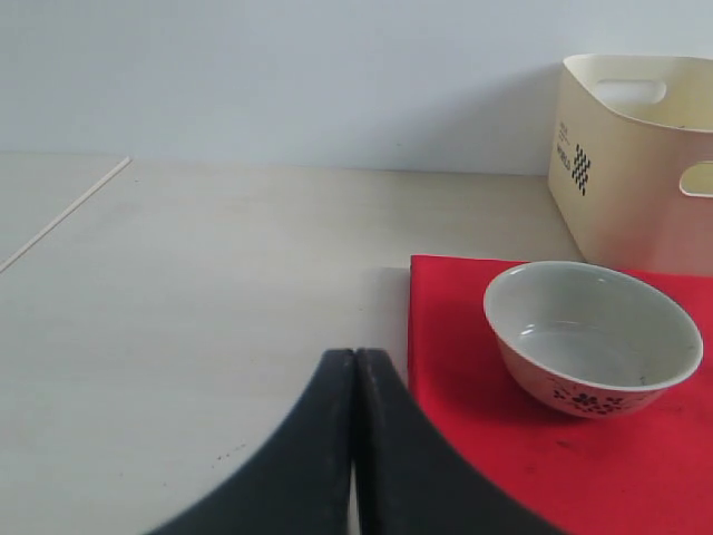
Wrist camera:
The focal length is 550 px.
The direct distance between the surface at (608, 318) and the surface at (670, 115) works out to 24.6 centimetres.
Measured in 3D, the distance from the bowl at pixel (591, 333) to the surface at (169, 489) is 22.7 centimetres.
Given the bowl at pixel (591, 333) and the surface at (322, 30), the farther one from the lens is the surface at (322, 30).
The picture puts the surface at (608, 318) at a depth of 29.6 centimetres.
